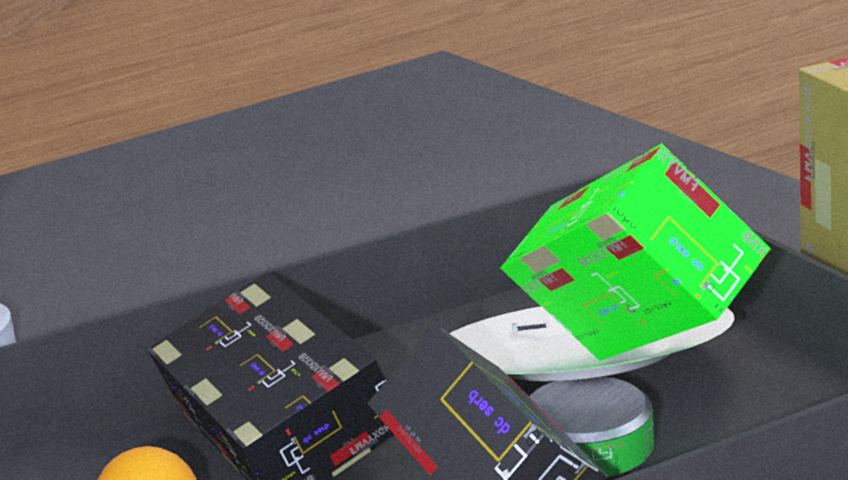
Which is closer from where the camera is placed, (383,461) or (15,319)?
(383,461)

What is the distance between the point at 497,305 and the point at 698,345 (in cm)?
17.0

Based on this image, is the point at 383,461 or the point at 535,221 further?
the point at 535,221

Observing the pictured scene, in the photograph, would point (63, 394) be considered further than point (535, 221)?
No

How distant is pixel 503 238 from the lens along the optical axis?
141.8cm

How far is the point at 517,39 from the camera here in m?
4.241

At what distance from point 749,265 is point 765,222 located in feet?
1.411

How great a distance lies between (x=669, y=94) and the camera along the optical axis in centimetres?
379.3

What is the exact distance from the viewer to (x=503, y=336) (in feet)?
4.338

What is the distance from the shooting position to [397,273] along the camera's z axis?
4.533 feet

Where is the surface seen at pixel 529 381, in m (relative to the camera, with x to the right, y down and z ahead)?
(0.074, 0.099, 1.293)

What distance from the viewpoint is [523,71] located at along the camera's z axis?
4020 millimetres

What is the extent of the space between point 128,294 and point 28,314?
81mm

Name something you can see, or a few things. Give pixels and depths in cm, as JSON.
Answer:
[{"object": "box", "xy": [473, 418], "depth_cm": 106.7}]

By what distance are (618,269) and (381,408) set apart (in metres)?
0.166

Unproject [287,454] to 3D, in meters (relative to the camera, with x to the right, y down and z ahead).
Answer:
(-0.085, 0.133, 1.147)

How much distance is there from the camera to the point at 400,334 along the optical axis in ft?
4.532

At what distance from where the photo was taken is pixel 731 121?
11.854 feet
